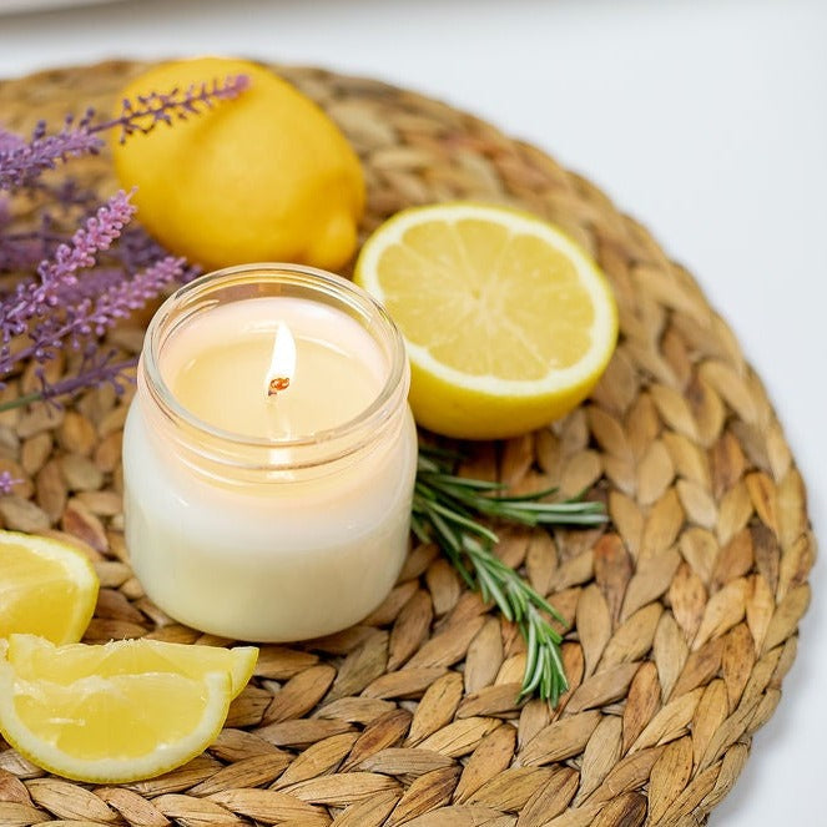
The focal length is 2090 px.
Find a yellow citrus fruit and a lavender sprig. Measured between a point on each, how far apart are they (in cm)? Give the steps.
Yellow citrus fruit: at (490, 317), depth ≈ 55.8 cm
Lavender sprig: at (172, 105), depth ≈ 53.8 cm
Difference across the image ≈ 9.8 cm
Depth difference = 55.8 - 53.8 = 2.0 cm
Distance = √(difference across the image² + depth difference²) = √(9.8² + 2.0²) = 10.0 cm
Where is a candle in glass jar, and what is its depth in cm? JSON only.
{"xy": [270, 457], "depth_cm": 47.7}
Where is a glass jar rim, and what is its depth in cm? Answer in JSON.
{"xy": [311, 285], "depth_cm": 52.0}
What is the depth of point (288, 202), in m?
0.56
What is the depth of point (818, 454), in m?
0.60
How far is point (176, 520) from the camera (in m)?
0.49
